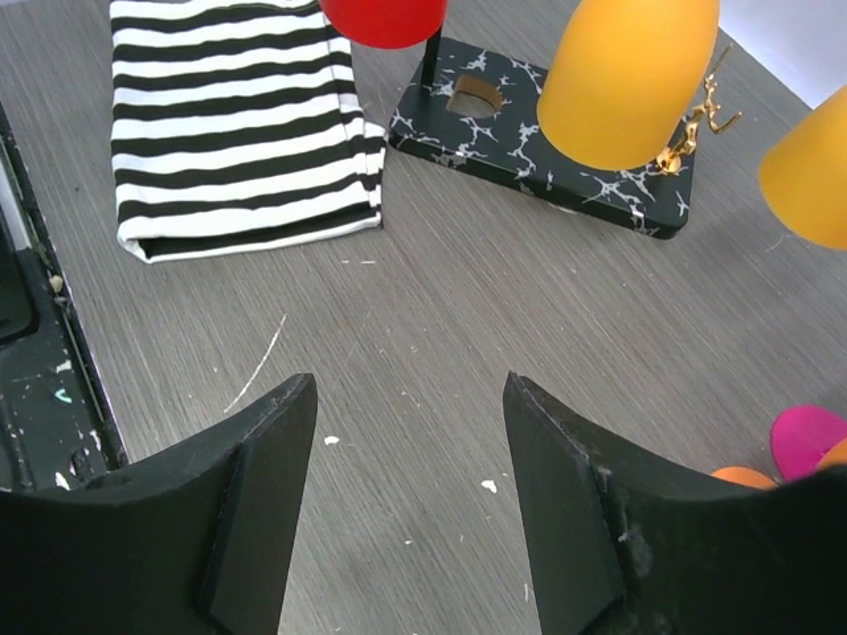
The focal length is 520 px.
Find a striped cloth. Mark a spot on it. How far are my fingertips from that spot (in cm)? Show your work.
Where the fingertips would meet: pixel (408, 385), depth ≈ 14.9 cm
Striped cloth: pixel (245, 146), depth ≈ 42.4 cm
Forward = object depth - fingertip depth = 42.4 - 14.9 = 27.5 cm
Right of the fingertips ≈ -13.8 cm
Down from the fingertips ≈ -16.3 cm
Distance = √(forward² + right² + down²) = √(27.5² + (-13.8)² + (-16.3)²) = 34.8 cm
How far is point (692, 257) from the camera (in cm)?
43.3
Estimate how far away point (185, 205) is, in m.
0.383
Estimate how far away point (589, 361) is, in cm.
38.1
